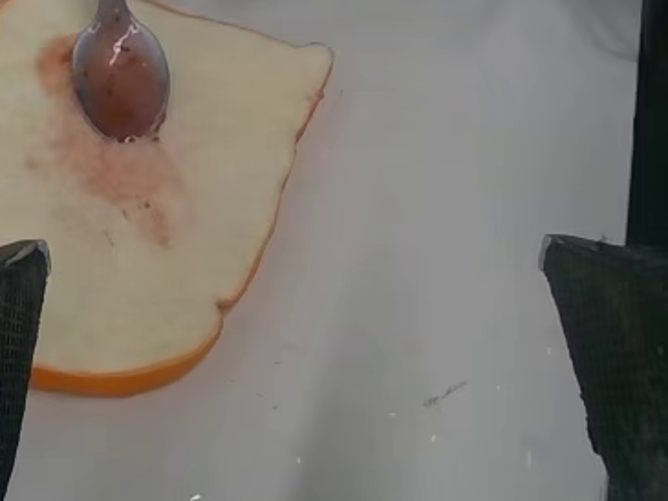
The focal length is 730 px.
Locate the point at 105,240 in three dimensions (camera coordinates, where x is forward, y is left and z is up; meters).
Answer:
(0.189, 0.061, 0.002)

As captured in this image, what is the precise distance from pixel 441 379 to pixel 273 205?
68 mm

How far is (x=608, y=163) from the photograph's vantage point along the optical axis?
0.30m

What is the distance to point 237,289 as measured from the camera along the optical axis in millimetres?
195

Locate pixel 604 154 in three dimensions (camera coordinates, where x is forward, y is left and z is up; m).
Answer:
(0.300, -0.106, 0.039)

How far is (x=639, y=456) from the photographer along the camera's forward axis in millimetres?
84

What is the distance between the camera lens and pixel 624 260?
0.09 m

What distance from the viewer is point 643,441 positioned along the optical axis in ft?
0.27

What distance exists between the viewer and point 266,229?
209mm

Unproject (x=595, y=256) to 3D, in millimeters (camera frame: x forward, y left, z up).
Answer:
(96, -33, -1)

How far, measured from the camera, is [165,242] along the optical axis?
0.20 m

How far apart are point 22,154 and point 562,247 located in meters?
0.15

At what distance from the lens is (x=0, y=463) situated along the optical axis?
7.7 centimetres

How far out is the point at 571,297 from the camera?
0.333 ft
